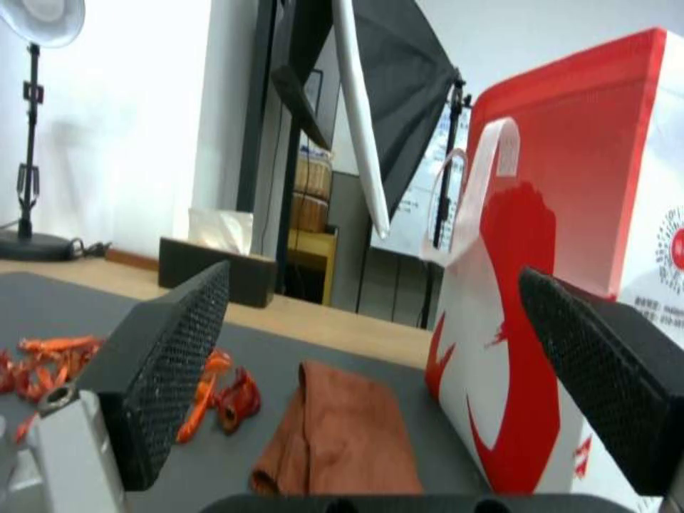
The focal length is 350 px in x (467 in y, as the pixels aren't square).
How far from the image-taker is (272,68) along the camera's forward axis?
2.736 feet

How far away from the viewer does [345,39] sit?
0.957 m

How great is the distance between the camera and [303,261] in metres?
2.566

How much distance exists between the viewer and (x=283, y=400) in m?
0.400

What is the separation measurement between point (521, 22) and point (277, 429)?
9.702 feet

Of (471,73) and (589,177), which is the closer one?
(589,177)

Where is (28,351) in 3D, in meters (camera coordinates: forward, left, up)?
(0.372, 0.337, -0.074)

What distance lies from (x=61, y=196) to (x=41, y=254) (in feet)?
0.835

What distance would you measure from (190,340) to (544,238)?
0.282 meters

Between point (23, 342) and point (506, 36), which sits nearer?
point (23, 342)

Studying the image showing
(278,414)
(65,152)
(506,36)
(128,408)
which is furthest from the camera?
(506,36)

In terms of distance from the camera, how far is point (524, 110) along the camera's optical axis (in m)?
0.319

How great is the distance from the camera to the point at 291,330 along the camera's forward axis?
25.29 inches

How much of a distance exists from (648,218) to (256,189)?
978mm

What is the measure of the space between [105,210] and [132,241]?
110 mm

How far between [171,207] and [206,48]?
310 millimetres

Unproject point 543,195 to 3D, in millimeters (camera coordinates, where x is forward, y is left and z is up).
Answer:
(286, -168, 40)

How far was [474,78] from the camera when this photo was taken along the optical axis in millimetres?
2583

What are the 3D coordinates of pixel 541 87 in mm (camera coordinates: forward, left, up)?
(304, -176, 114)

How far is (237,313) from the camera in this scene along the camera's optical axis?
0.671 meters

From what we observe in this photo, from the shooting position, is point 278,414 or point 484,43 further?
point 484,43

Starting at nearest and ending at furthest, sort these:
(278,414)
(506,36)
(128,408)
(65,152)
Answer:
(128,408), (278,414), (65,152), (506,36)

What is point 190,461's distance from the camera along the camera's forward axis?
280 mm
